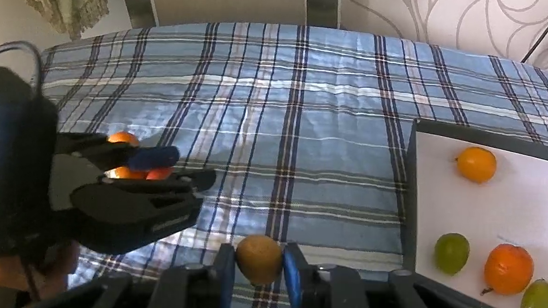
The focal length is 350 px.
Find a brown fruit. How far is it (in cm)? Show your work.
Location: (258, 265)
Opposite edges: (258, 234), (258, 285)
Span in the image = 285 - 234 = 51 px
Physical span ≈ 2.0 cm
Distance = focal length * physical span / span in the image = 350 * 2.0 / 51 = 13.7 cm
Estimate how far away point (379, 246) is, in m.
0.248
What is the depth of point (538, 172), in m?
0.258
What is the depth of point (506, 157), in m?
0.271
